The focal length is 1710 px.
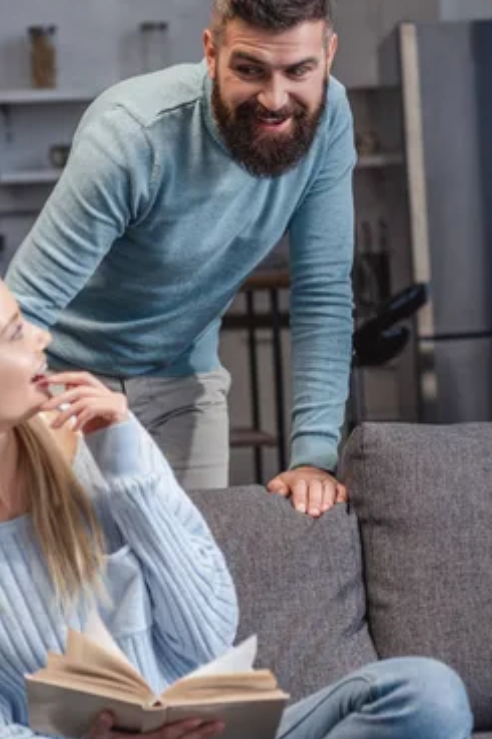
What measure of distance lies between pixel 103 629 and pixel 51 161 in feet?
21.8

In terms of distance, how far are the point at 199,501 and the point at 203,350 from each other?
0.46 m

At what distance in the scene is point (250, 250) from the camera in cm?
284

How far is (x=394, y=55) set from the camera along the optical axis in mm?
6478

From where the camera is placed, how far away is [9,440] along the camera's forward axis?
2117 mm

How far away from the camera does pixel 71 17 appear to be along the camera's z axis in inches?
333

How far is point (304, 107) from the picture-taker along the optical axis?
2.56 metres

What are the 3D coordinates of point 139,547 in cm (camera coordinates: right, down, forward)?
(-13, 22, 209)

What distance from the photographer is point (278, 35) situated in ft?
8.18

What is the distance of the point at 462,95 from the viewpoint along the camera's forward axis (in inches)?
250

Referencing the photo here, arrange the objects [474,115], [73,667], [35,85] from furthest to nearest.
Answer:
[35,85] → [474,115] → [73,667]

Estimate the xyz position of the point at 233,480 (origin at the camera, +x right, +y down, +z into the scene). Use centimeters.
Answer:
(-6, 54, 823)

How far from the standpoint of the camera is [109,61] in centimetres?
847

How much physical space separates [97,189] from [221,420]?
21.9 inches

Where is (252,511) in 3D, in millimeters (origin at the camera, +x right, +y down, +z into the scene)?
(9, 214, 2583)

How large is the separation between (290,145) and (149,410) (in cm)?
57

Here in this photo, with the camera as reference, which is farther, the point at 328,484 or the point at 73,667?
the point at 328,484

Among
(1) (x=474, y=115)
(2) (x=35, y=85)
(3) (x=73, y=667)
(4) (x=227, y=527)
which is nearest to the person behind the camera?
(3) (x=73, y=667)

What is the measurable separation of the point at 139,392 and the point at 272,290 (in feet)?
11.9

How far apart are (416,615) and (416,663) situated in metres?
0.60

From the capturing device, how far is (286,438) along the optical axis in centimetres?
777

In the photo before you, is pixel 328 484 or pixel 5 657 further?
pixel 328 484
